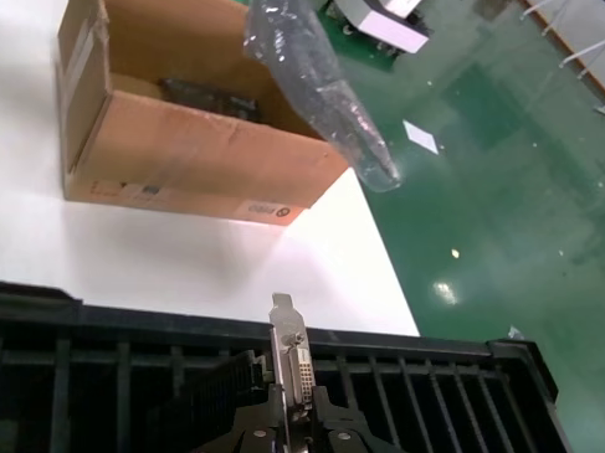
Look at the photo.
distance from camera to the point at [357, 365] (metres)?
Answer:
Roughly 0.453 m.
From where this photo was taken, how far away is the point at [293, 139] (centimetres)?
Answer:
Roughly 53.3 cm.
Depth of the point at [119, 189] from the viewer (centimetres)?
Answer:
It's roughly 52.1 cm from the lens.
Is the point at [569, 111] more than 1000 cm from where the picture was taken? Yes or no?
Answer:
No
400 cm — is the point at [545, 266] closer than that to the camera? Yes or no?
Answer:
Yes
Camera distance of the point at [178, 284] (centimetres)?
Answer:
Approximately 53.6 cm.
